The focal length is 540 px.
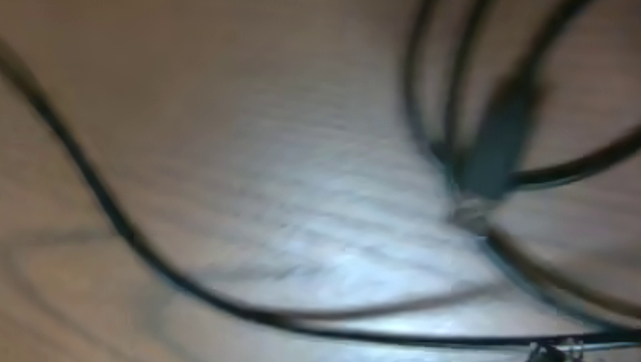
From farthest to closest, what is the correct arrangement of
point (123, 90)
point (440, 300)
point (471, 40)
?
point (123, 90) → point (440, 300) → point (471, 40)

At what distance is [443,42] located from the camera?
17.2cm

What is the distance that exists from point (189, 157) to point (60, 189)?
7.6 cm

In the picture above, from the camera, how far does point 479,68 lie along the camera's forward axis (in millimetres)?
171

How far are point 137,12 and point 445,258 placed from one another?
0.14 m

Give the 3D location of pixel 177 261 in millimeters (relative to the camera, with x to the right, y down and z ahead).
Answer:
(-62, 35, 226)

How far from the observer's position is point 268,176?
0.20 metres

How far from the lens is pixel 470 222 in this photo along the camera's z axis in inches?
7.13

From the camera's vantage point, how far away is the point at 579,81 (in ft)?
0.54

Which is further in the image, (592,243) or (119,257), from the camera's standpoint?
(119,257)

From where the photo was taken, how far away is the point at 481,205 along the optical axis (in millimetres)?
172

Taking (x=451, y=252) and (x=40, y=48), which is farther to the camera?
(x=40, y=48)

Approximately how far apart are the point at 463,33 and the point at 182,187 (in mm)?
117

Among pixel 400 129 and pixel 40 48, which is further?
pixel 40 48

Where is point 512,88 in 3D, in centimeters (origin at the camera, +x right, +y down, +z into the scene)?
(5.5, -2.7, 16.9)

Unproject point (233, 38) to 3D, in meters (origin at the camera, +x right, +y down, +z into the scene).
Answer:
(-0.031, -0.051, 0.192)

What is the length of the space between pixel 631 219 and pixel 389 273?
7.3cm

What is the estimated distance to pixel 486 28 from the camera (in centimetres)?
16.7

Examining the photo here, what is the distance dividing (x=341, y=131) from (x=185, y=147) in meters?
0.06

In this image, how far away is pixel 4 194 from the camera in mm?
251

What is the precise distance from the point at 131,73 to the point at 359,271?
118 mm

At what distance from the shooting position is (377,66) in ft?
0.59

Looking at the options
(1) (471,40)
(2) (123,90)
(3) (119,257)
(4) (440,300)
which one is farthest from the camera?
(3) (119,257)
